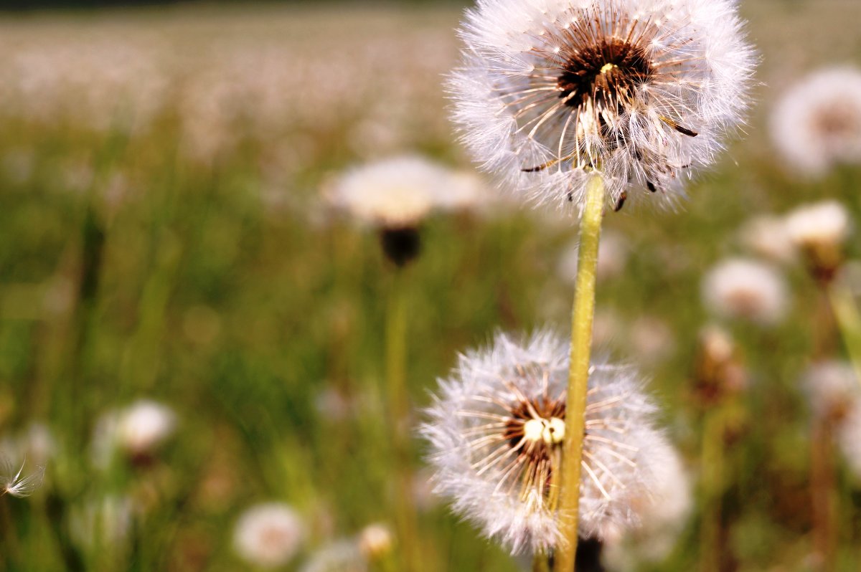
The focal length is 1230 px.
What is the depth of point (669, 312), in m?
0.65
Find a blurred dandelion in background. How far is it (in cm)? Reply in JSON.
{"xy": [745, 292], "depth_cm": 52.8}
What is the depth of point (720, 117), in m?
0.21
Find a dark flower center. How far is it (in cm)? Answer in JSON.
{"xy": [603, 74], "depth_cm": 21.5}
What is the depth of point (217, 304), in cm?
72.0
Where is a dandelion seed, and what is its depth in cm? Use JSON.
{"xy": [529, 438], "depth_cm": 22.4}
